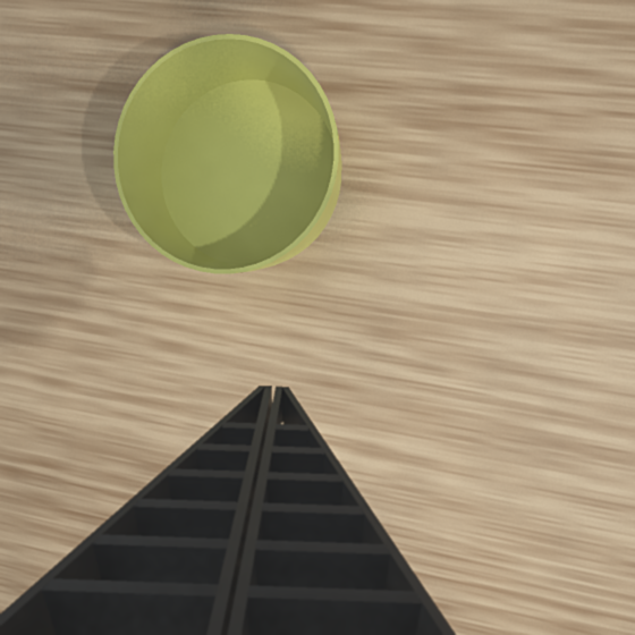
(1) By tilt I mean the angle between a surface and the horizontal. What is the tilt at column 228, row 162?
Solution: 0 deg
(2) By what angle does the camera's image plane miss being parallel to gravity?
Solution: 80 deg
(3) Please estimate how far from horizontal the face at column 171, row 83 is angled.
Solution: 86 deg
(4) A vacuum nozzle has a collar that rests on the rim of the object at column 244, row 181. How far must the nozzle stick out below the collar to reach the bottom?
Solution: 37 millimetres
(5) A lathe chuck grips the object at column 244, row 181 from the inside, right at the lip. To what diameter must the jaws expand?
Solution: 98 millimetres
